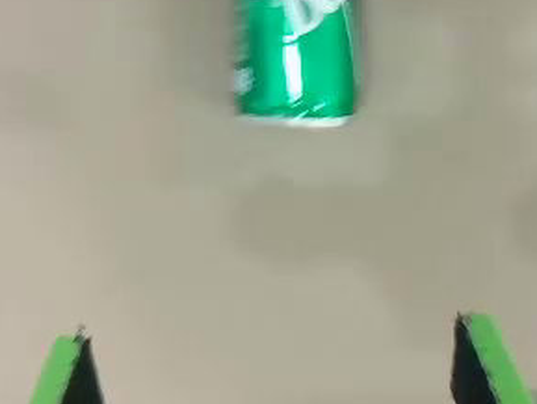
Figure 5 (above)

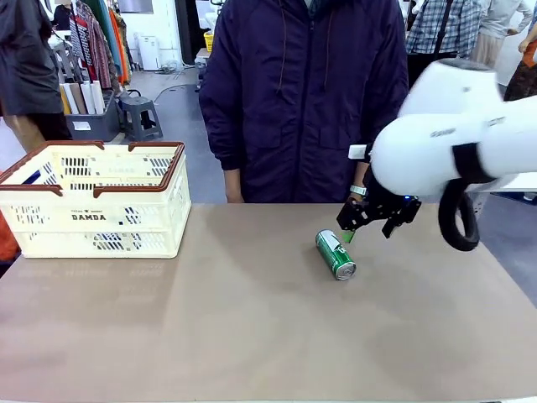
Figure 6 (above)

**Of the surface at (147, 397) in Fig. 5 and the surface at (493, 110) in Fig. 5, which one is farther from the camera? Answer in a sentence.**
In terms of distance to the camera, between the surface at (493, 110) in Fig. 5 and the surface at (147, 397) in Fig. 5 the larger belongs to the surface at (147, 397) in Fig. 5.

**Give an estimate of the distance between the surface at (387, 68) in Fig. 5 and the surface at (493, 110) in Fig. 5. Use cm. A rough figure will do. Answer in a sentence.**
A straight line from the surface at (387, 68) in Fig. 5 to the surface at (493, 110) in Fig. 5 would be 5 cm long.

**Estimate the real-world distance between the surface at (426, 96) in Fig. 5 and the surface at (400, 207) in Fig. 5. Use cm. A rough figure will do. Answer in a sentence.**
The surface at (426, 96) in Fig. 5 and the surface at (400, 207) in Fig. 5 sit about 5 cm from each other.

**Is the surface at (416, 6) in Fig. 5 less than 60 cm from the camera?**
yep

